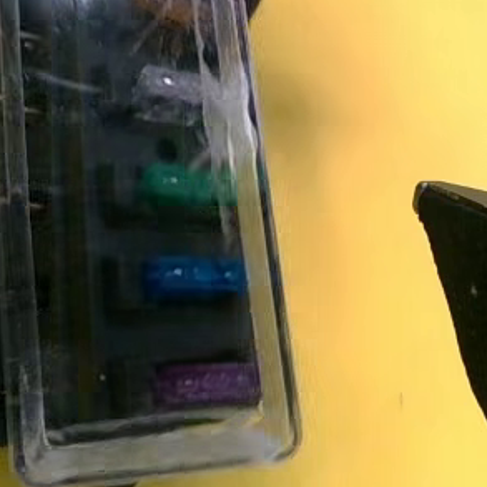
(1) What is the maximum extent of the blue fuse near x=170, y=276?
Solution: 0.017 m.
(2) Check the length of the purple fuse near x=182, y=384.
Solution: 0.017 m.
